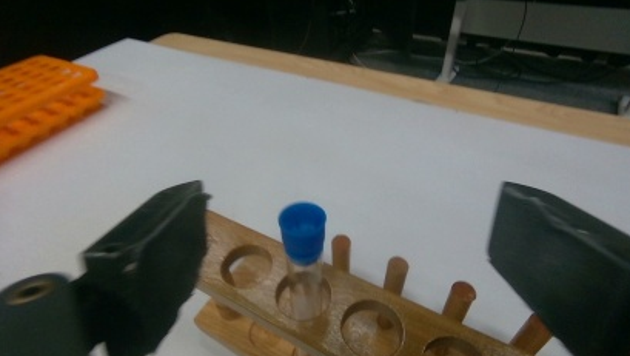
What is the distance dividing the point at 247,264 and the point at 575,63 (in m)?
2.214

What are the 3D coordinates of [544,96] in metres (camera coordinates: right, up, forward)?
(1.070, 0.381, 1.554)

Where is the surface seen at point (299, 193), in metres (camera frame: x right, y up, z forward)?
(-0.014, -0.014, 0.301)

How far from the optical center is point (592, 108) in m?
1.463

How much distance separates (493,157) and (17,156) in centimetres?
50.4

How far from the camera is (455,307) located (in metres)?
0.145

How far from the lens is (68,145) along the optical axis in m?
0.378

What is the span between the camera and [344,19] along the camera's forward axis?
1.803 m

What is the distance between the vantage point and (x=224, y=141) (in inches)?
14.47

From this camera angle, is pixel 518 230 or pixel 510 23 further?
pixel 510 23

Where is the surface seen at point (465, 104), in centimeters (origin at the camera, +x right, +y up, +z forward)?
(19.3, 9.5, 42.8)

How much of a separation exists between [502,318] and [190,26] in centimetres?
173.4

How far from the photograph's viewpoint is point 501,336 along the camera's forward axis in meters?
0.201

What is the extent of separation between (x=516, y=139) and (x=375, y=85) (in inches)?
8.05

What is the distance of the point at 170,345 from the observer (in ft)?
0.682

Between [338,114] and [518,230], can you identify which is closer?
[518,230]

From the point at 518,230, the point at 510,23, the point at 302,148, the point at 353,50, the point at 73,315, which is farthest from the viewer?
the point at 353,50

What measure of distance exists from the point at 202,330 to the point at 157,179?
0.565 ft

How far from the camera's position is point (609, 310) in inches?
2.28

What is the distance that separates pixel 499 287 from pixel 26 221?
0.389 meters

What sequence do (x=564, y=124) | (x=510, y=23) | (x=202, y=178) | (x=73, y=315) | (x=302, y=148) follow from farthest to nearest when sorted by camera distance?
1. (x=510, y=23)
2. (x=564, y=124)
3. (x=302, y=148)
4. (x=202, y=178)
5. (x=73, y=315)

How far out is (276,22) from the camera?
1541 millimetres
